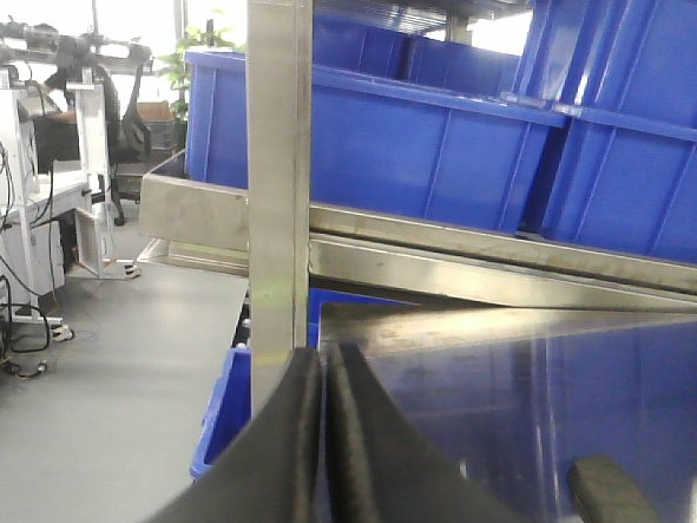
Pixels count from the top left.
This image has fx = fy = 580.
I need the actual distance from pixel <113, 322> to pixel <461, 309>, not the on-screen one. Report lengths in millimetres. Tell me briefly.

Going straight from pixel <113, 322> to pixel <461, 309> covers 2142 millimetres.

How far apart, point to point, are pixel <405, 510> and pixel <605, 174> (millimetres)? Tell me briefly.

As the crow flies, pixel <405, 510> to pixel <605, 174> is 725 millimetres.

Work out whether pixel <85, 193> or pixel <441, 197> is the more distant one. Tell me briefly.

Between pixel <85, 193> and pixel <441, 197>, the more distant from the lens is pixel <85, 193>.

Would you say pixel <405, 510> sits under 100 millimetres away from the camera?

Yes

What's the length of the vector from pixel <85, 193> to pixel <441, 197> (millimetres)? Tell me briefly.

The direct distance between pixel <85, 193> and pixel <441, 197> works out to 2300 millimetres.

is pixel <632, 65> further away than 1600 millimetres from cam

No

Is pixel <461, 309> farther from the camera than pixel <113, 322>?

No

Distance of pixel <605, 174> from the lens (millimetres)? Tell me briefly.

Measured from the camera, pixel <605, 174> is 712 millimetres away.

